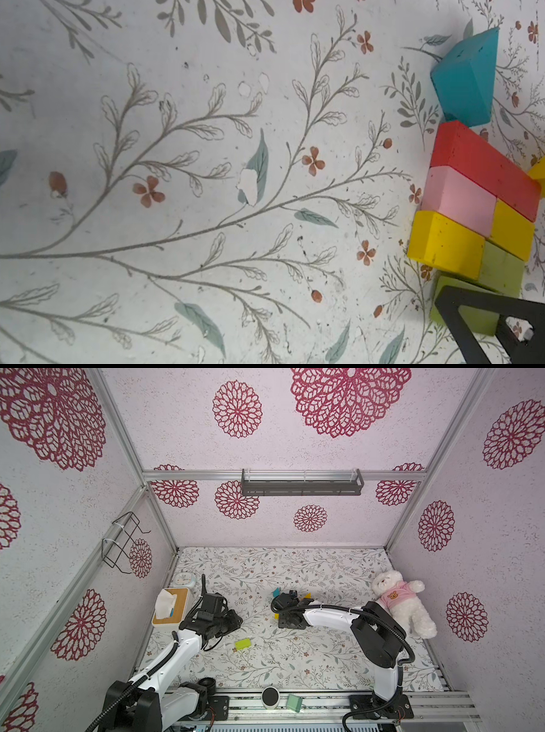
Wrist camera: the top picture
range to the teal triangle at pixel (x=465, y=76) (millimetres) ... 233
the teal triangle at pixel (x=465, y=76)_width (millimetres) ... 39
